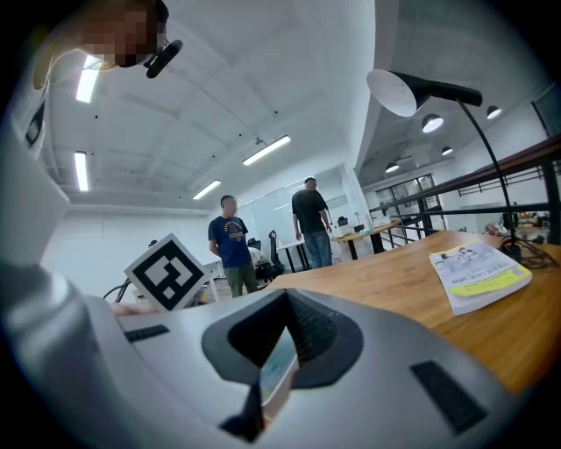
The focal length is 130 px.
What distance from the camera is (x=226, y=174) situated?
14.351 ft

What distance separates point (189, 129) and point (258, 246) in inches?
135.40

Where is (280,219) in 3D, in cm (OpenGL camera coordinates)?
(-7.9, 11.8, -402.5)

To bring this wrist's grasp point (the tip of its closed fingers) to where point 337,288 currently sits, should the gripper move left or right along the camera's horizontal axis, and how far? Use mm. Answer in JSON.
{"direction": "right", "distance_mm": 206}

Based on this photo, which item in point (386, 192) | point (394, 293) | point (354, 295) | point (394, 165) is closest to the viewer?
point (394, 293)

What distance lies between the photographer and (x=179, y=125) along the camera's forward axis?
2071mm

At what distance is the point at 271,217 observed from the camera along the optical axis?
4.144 metres

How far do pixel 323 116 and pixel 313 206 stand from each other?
8.601ft

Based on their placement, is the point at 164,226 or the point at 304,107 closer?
the point at 304,107

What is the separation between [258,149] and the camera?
11.676ft

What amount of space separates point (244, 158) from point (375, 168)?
5158mm

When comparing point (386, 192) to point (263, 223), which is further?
point (386, 192)

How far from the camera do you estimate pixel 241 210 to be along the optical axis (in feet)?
15.159

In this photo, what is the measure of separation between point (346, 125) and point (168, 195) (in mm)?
5508

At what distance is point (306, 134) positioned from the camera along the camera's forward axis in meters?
3.379

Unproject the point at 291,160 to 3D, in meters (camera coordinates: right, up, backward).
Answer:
(0.264, 1.902, -3.738)

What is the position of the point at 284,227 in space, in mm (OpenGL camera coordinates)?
(55, -122, -3978)

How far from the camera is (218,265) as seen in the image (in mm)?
5161

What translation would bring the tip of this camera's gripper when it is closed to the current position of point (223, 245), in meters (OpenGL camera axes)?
(-0.674, -0.197, -1.346)

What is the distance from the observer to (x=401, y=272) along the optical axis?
34.0 cm

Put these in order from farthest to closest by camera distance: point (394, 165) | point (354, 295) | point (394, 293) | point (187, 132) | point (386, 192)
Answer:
point (386, 192)
point (394, 165)
point (187, 132)
point (354, 295)
point (394, 293)

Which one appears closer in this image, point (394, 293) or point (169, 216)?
point (394, 293)

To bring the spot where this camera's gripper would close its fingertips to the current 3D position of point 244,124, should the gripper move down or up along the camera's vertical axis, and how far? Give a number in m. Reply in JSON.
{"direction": "up", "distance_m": 2.401}

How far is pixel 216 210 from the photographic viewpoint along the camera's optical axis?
5172 millimetres

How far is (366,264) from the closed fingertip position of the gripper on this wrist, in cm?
59.4

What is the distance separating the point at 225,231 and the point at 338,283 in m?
1.346

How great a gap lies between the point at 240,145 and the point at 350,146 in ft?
9.178
